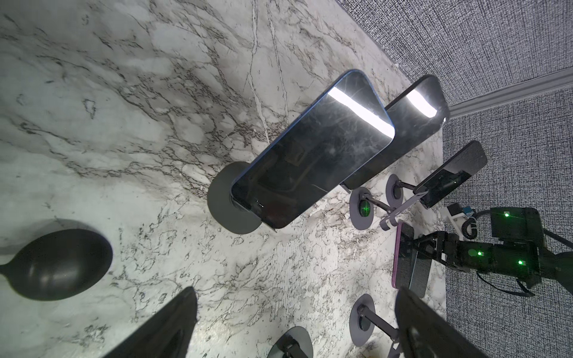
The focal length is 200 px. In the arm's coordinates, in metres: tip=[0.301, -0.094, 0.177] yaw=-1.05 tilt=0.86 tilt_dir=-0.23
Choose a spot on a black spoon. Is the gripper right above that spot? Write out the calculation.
Black spoon: pixel (64, 261)
Spot straight below the gripper: (202, 246)
Error right in the picture: about -0.100 m
Error up in the picture: about 0.003 m
Picture right, in the arm's axes = (cos(yaw), sin(yaw)) = (cos(-1.05), sin(-1.05)) = (0.498, -0.867)
Picture up, in the arm's axes = (-sin(yaw), cos(yaw)) = (0.867, 0.498)
Move = error right * picture right + error up * picture up = -0.100 * (0.498, -0.867) + 0.003 * (0.867, 0.498) = (-0.047, 0.088) m
New position = tip + move = (0.301, -0.094) + (-0.047, 0.088) = (0.254, -0.006) m
Length of the move = sqrt((-0.047)^2 + 0.088^2) = 0.100 m
Lined up (within 0.02 m)? 0.100 >= 0.02, so no
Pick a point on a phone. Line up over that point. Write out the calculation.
Phone: pixel (343, 129)
Spot straight below the gripper: (202, 246)
Error right in the picture: about 0.065 m
Error up in the picture: about 0.097 m
Picture right, in the arm's axes = (cos(yaw), sin(yaw)) = (cos(-1.05), sin(-1.05)) = (0.498, -0.867)
Picture up, in the arm's axes = (-sin(yaw), cos(yaw)) = (0.867, 0.498)
Move = error right * picture right + error up * picture up = 0.065 * (0.498, -0.867) + 0.097 * (0.867, 0.498) = (0.116, -0.008) m
New position = tip + move = (0.301, -0.094) + (0.116, -0.008) = (0.417, -0.102) m
Length of the move = sqrt(0.116^2 + (-0.008)^2) = 0.116 m
Lined up already (within 0.02 m)? 0.116 >= 0.02, so no
